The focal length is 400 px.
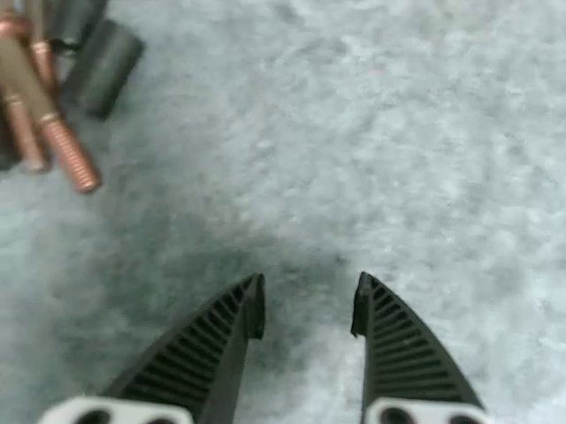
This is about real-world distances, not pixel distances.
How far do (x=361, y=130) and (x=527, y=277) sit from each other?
0.07 meters

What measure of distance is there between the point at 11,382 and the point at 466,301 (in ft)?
0.51

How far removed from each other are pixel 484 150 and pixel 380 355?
8.2 cm

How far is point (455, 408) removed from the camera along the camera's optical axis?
0.07 metres

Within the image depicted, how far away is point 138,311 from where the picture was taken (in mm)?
136

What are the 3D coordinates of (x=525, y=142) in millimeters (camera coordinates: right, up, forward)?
(77, 23, 133)

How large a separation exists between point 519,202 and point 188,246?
0.11 m

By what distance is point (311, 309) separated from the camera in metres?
0.13

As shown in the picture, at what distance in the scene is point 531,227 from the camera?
0.422ft

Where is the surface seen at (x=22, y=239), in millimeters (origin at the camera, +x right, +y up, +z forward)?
(-97, -10, 144)

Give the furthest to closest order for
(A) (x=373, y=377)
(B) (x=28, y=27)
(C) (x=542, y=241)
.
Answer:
(B) (x=28, y=27) > (C) (x=542, y=241) > (A) (x=373, y=377)

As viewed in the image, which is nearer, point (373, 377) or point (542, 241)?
point (373, 377)

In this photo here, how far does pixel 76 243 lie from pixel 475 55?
0.15 meters

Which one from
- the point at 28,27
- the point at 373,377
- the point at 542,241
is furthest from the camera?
the point at 28,27

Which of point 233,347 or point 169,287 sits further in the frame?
point 169,287

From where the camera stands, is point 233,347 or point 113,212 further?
point 113,212

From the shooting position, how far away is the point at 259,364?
0.13 m

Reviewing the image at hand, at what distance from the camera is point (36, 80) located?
0.14 meters

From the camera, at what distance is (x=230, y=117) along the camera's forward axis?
14.4cm

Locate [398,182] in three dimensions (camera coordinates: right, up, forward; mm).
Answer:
(36, 10, 135)

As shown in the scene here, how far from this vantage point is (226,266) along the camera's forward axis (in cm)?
13.5

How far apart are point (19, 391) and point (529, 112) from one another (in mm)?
198

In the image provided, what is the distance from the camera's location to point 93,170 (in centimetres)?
14.4
